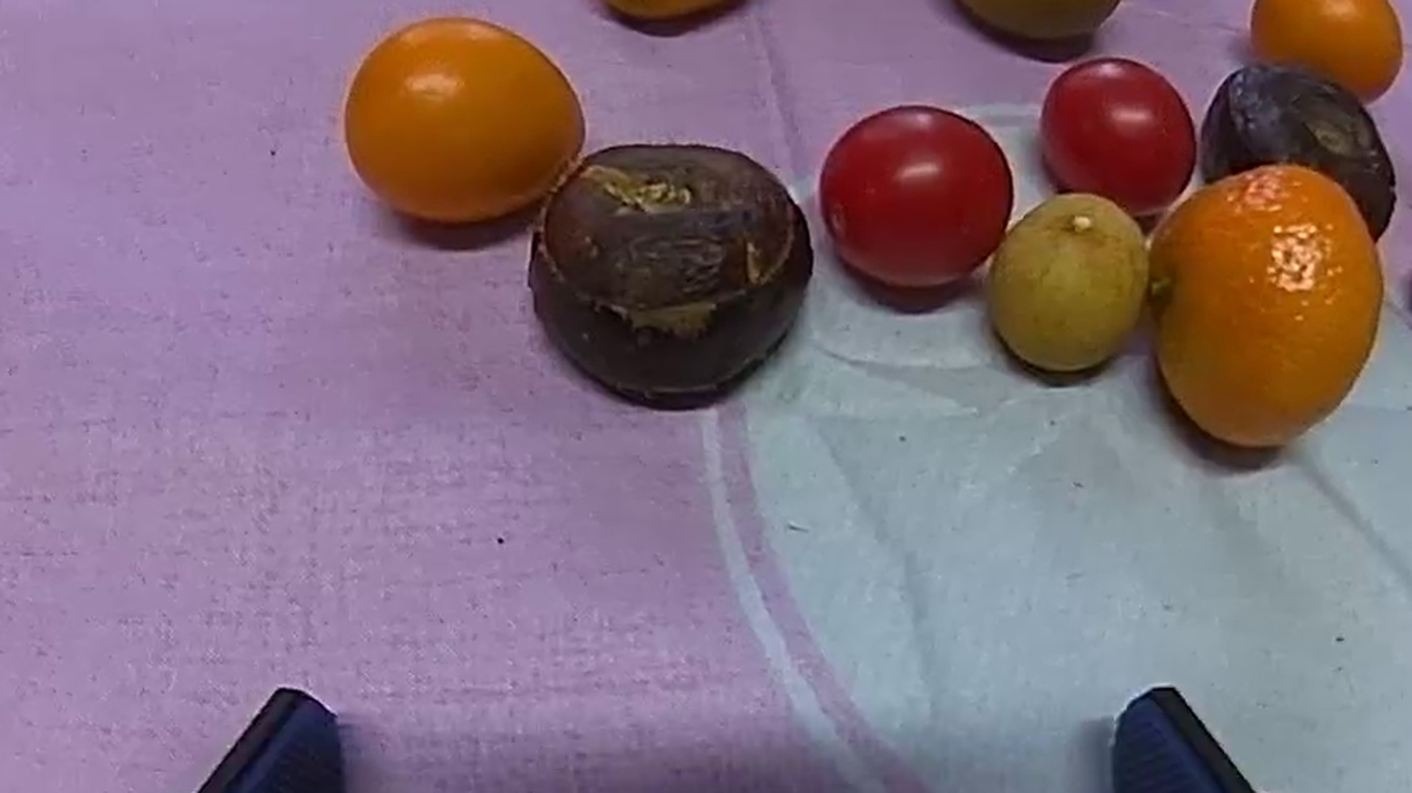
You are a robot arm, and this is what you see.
[INFO] the dark brown fruit at <671, 259> est. width (metres): 0.040
[INFO] spatial distance the dark brown fruit at <671, 259> to the tangerine at <1265, 267> (metres): 0.083
[INFO] estimated depth of the dark brown fruit at <671, 259> (metres): 0.134
